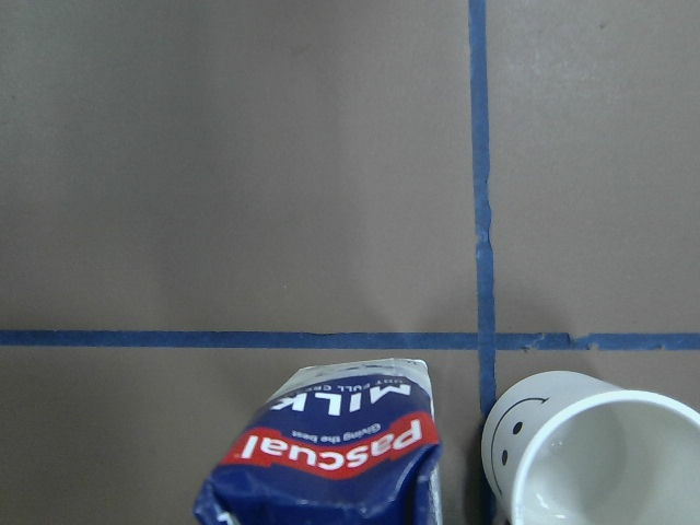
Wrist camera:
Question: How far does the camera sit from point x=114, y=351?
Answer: Approx. 310 millimetres

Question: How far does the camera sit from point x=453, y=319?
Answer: Approx. 300 millimetres

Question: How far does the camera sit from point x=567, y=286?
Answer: Approx. 297 millimetres

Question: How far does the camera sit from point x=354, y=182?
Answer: Approx. 307 millimetres

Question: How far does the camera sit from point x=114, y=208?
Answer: Approx. 315 millimetres

